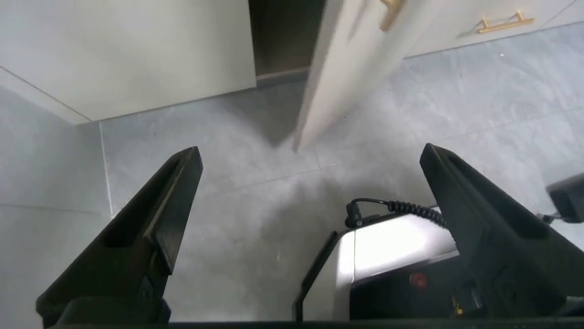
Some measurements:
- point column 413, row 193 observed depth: 0.85 metres
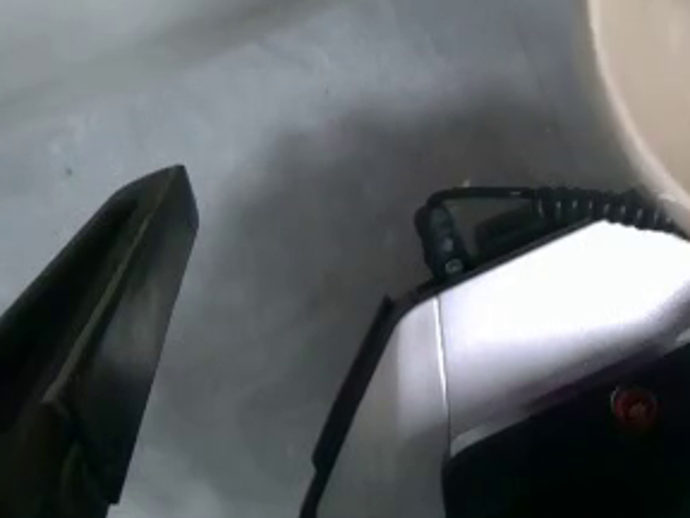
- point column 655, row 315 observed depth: 0.50 metres
